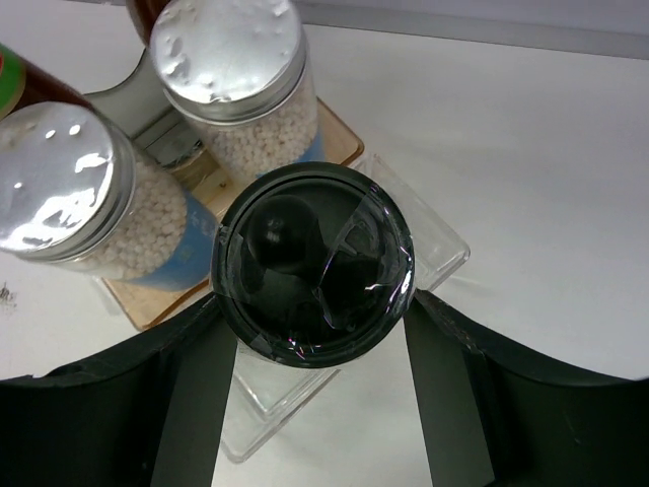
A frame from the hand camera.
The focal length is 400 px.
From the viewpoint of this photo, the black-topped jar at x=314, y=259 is 0.110 metres away.
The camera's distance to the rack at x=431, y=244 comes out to 0.271 metres.
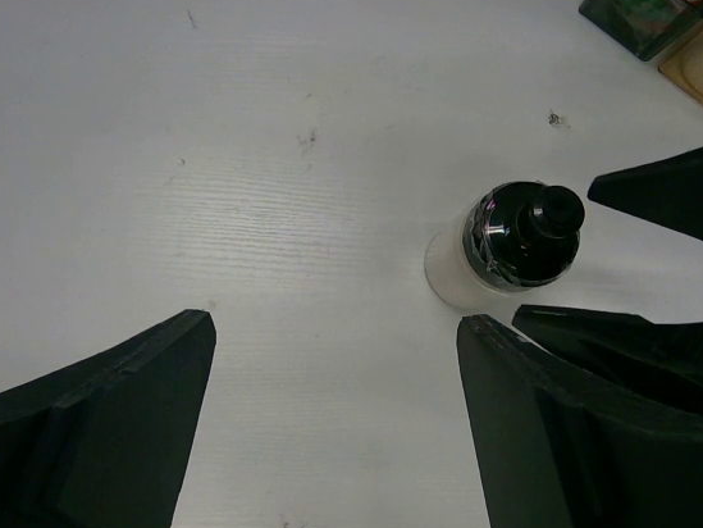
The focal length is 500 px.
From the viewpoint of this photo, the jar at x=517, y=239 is 0.245 metres away.
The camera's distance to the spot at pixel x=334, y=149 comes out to 0.373 metres.
